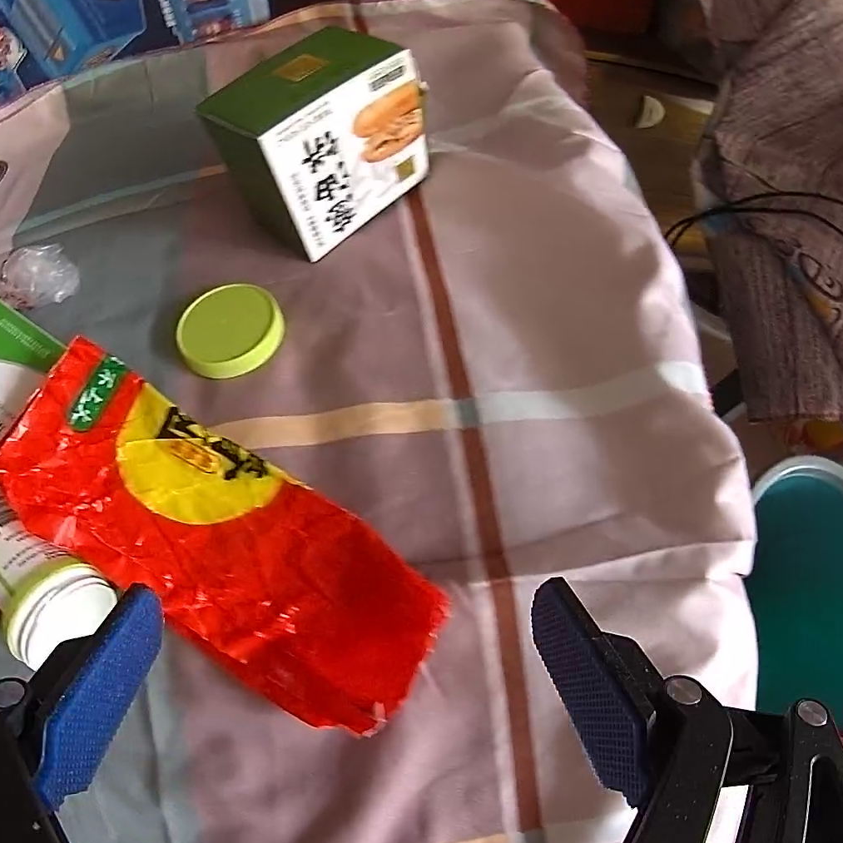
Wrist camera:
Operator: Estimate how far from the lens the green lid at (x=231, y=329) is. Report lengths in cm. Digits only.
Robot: 25.2
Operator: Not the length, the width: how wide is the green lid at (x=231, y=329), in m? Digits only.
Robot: 0.057
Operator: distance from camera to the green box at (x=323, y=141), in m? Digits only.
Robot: 0.212
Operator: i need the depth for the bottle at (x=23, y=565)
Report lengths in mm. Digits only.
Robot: 172
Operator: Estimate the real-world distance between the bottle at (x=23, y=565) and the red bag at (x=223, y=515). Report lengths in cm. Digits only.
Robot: 8.8
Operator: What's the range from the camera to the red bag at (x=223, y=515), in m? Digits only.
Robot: 0.204
